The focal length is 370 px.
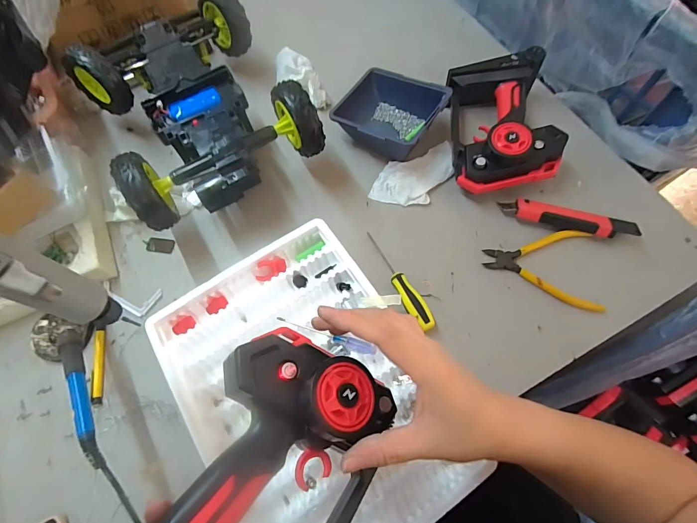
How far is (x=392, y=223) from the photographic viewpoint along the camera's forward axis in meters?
0.520

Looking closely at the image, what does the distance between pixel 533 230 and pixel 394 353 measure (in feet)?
1.179

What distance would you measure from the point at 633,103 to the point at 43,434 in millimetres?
887

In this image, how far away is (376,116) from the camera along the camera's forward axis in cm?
58.4

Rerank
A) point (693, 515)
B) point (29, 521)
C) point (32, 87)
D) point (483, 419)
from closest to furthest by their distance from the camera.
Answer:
point (483, 419) → point (693, 515) → point (29, 521) → point (32, 87)

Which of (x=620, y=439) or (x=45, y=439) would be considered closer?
(x=620, y=439)

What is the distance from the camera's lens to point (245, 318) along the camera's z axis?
0.463 meters

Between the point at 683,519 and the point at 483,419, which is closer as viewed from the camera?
the point at 483,419

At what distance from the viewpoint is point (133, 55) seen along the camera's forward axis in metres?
0.552

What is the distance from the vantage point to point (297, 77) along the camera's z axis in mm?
585

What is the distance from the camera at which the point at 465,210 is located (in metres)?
0.516

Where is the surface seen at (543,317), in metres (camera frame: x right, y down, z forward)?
(0.244, 0.070, 0.458)

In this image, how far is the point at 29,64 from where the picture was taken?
0.477m

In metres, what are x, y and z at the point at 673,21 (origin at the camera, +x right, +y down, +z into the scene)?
(0.378, -0.279, 0.426)

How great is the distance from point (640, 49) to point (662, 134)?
11.8cm

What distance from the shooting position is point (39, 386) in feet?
1.497

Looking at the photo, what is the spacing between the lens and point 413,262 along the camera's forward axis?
499 mm

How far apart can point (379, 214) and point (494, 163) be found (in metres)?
0.165

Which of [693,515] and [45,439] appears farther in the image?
[45,439]

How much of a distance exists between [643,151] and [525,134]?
0.195 meters

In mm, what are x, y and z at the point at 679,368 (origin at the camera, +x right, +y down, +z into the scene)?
(602, 195, 665)

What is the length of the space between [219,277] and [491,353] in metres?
0.352

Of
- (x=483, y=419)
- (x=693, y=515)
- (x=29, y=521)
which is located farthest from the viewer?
(x=29, y=521)
